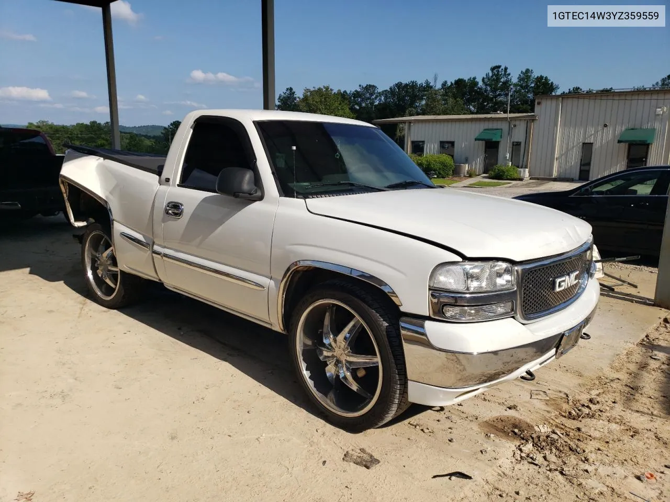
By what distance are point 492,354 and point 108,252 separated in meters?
4.12

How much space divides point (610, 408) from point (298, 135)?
294 centimetres

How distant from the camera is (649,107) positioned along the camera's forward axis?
29750 mm

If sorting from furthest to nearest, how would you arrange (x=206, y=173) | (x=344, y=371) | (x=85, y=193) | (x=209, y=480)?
(x=85, y=193) → (x=206, y=173) → (x=344, y=371) → (x=209, y=480)

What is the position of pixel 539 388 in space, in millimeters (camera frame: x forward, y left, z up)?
(3877, -1516, -1017)

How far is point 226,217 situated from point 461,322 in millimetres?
1888

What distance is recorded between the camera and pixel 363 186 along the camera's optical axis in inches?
149

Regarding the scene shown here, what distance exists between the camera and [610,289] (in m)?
6.59

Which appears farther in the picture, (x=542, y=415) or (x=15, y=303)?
(x=15, y=303)

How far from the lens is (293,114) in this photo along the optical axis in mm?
4262

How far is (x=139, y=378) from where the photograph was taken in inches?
153

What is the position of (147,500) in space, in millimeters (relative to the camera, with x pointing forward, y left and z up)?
(2590, 927, -1233)

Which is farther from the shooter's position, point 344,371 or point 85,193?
point 85,193

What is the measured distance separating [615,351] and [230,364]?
11.0ft

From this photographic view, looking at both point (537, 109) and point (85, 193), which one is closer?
point (85, 193)

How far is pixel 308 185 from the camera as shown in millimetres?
3623

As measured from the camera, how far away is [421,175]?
14.7ft

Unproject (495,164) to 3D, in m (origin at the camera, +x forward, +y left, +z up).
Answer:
(36.00, -11.06, 5.92)

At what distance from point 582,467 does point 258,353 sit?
254 centimetres

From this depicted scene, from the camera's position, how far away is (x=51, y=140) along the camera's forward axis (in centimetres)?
984

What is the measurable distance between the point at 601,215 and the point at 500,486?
6.63 m

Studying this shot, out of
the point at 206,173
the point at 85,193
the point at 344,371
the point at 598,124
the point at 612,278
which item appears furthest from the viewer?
the point at 598,124

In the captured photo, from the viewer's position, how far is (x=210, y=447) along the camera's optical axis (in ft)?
9.98
